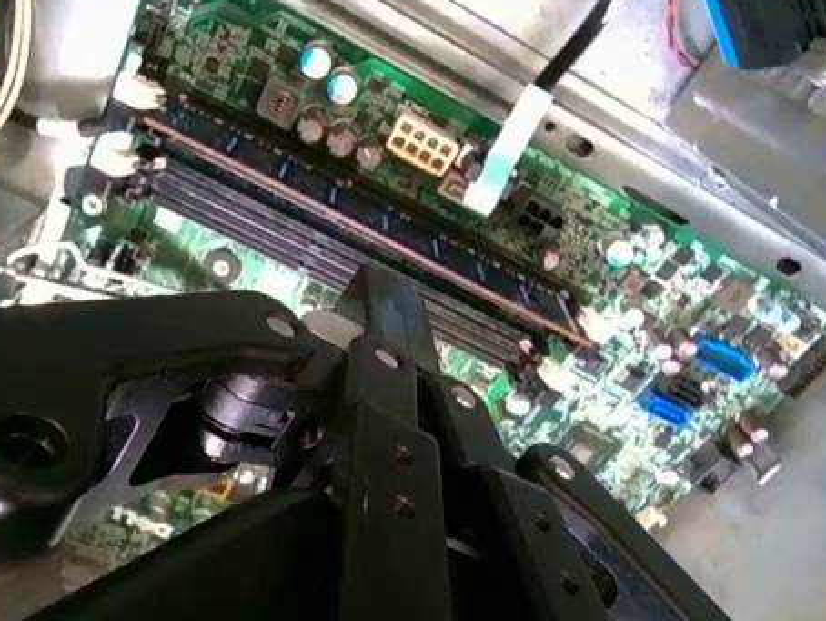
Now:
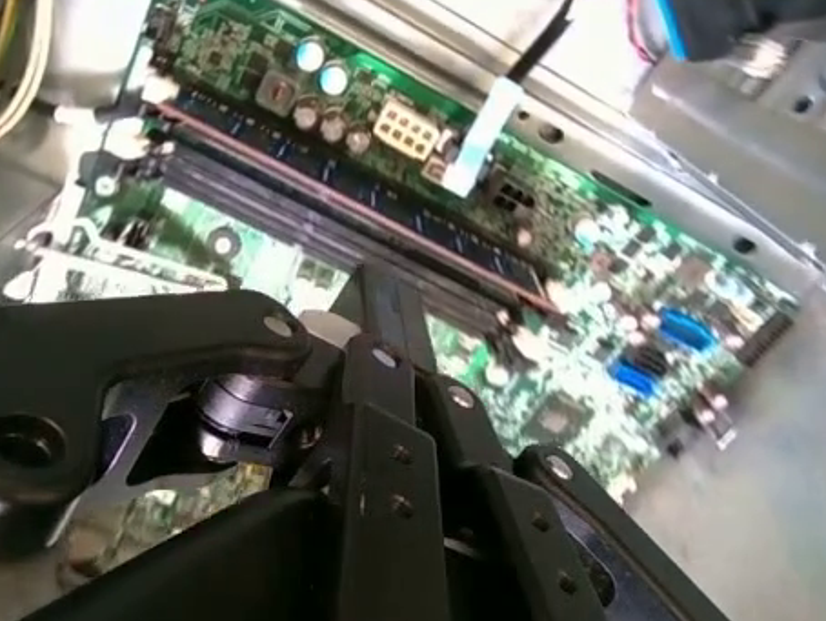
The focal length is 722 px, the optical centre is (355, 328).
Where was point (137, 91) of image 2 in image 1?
[125, 102]
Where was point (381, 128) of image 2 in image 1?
[394, 141]
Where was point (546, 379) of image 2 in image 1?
[571, 410]
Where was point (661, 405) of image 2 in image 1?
[695, 436]
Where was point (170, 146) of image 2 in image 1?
[161, 162]
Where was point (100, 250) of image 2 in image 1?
[88, 274]
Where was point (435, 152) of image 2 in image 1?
[454, 167]
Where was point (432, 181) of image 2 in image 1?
[449, 198]
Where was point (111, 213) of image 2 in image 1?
[100, 234]
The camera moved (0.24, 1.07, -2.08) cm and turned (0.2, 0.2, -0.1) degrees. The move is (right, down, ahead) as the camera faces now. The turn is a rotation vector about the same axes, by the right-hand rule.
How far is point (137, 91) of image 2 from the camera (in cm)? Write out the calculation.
Match in image 1: (125, 102)
Lens distortion: small
Without the rotation = (125, 102) rotated by (-0.2, -0.2, 0.1) degrees = (123, 104)
Disparity in x = 123 - 137 = -14 px
Pixels from centre = 123 - 355 = -232 px
Depth = (focal length * move right - pixels from centre * move ahead) / disparity = (722 * 0.24 - (-232) * (-2.08)) / (-14) = (173.28 - 482.56) / (-14) = -309.28 / (-14) = 22.1 cm
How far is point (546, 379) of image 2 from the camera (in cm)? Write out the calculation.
Match in image 1: (571, 410)
Lens distortion: small
Without the rotation = (571, 410) rotated by (-0.2, -0.2, 0.1) degrees = (568, 413)
Disparity in y = 413 - 379 = 34 px
Pixels from centre = 413 - 328 = 85 px
Depth = (focal length * move down - pixels from centre * move ahead) / disparity = (722 * 1.07 - 85 * (-2.08)) / 34 = (772.54 - (-176.8)) / 34 = 949.34 / 34 = 27.9 cm
